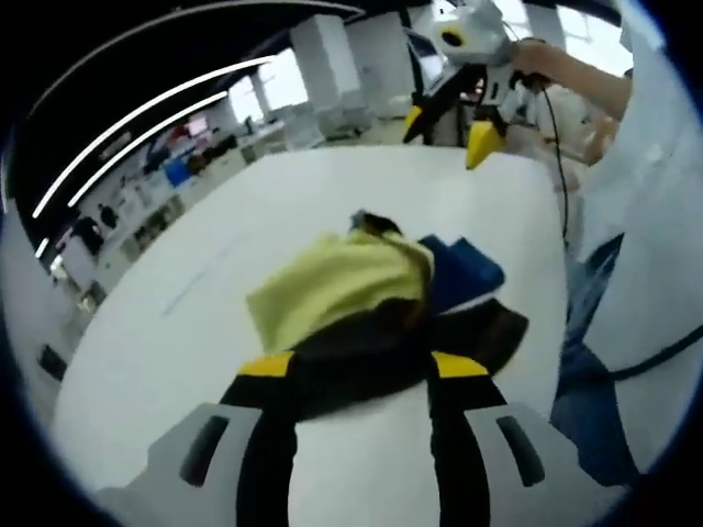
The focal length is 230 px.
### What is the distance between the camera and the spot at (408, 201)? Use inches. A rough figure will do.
around 16in

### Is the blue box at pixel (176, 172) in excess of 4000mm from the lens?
no

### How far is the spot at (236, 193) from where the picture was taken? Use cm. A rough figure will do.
around 71cm

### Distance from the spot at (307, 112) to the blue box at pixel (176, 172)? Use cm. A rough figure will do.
around 146cm

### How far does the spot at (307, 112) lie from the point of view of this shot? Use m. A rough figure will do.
around 2.02m

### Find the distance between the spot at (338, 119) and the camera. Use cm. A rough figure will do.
around 300cm

